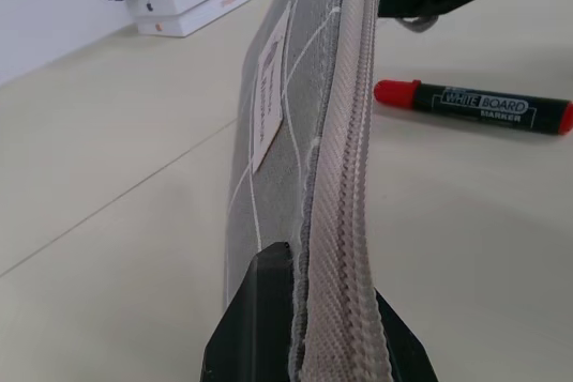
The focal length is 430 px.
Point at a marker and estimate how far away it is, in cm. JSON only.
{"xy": [554, 117], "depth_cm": 22.5}
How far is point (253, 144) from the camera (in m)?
0.137
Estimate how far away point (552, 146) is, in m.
0.220
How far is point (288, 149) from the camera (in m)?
0.110
